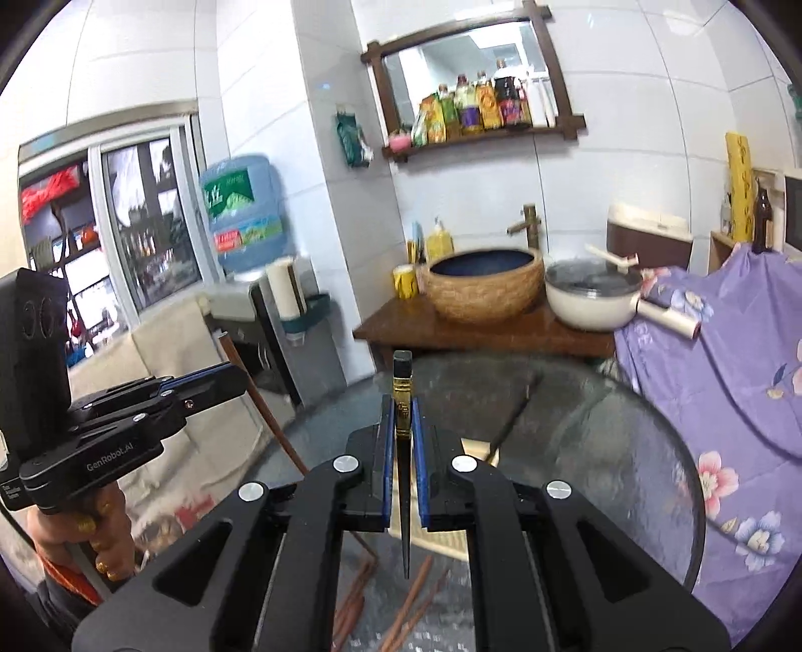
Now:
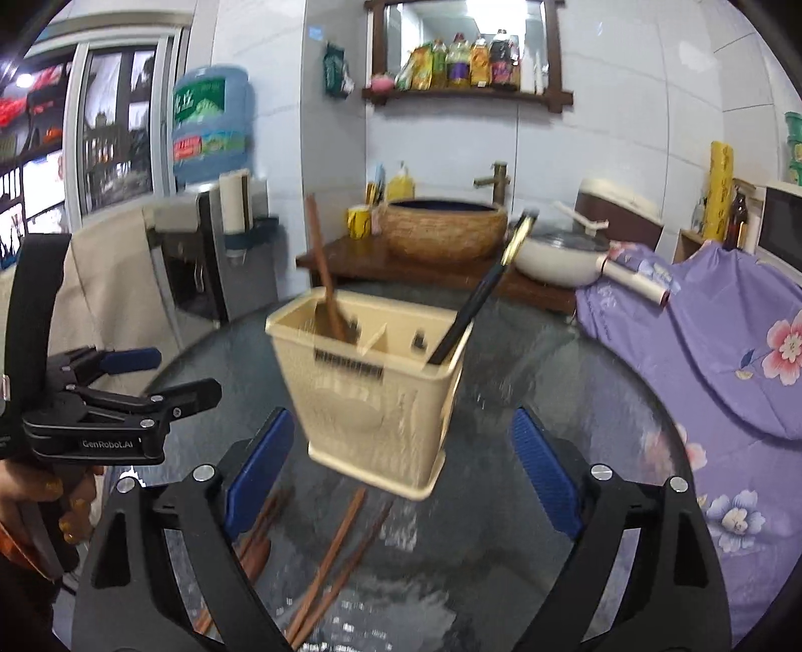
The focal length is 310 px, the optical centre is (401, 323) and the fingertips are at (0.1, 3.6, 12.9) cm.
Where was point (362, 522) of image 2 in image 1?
[431, 578]
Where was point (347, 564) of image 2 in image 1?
[420, 608]
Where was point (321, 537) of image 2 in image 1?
[401, 591]
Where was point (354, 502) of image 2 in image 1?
[424, 566]
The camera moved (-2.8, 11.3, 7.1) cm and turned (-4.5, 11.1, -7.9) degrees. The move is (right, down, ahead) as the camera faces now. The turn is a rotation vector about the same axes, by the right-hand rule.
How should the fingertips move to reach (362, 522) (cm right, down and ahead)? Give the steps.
In image 1: (431, 578)
Lens distortion: too large to triangulate
Depth by eye ≈ 23.2 cm
Right of the camera ≈ -3.4 cm
Down from the camera ≈ 17.6 cm
Offset = (right, down, depth) − fingertips = (-3.4, 17.6, 23.2) − (0.1, 3.6, 12.9) = (-3.5, 14.0, 10.3) cm
Would closing now pinch that exact spot? no
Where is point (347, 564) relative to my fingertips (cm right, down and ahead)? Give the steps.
In image 1: (420, 608)
Lens distortion: too large to triangulate
Depth by eye ≈ 19.3 cm
Right of the camera ≈ -4.4 cm
Down from the camera ≈ 19.7 cm
Offset = (right, down, depth) − fingertips = (-4.4, 19.7, 19.3) − (0.1, 3.6, 12.9) = (-4.5, 16.1, 6.4) cm
Would closing now pinch that exact spot? no
